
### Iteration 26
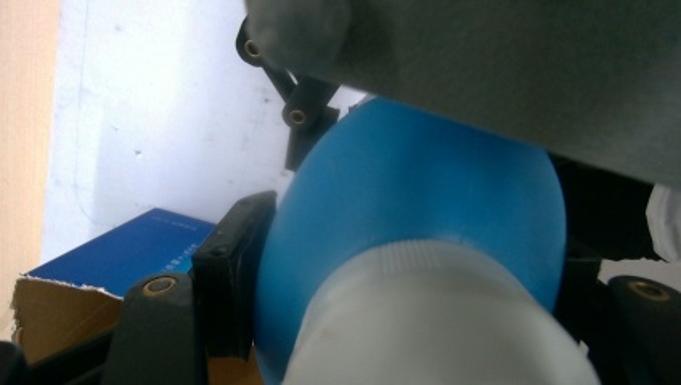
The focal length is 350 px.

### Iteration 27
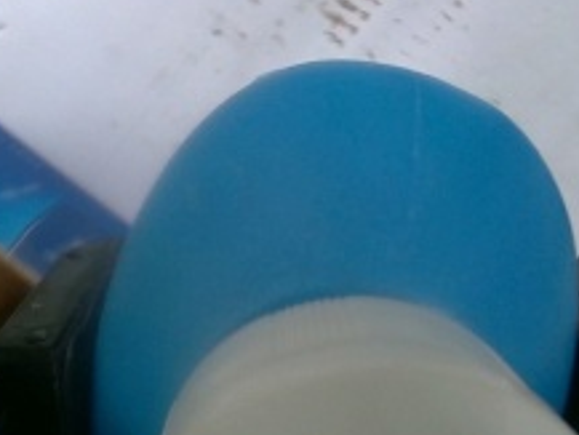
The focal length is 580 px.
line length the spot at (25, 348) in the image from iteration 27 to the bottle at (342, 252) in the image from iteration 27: 4.0 centimetres.
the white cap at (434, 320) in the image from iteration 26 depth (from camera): 4.2 centimetres.
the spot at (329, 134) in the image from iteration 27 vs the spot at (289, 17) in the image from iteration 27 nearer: The spot at (329, 134) in the image from iteration 27.
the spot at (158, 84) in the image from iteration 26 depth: 34.7 centimetres.
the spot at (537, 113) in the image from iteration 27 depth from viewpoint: 41.2 centimetres.
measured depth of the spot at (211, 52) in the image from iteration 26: 33.8 centimetres.
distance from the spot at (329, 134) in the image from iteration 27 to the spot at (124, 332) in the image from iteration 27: 3.6 centimetres.
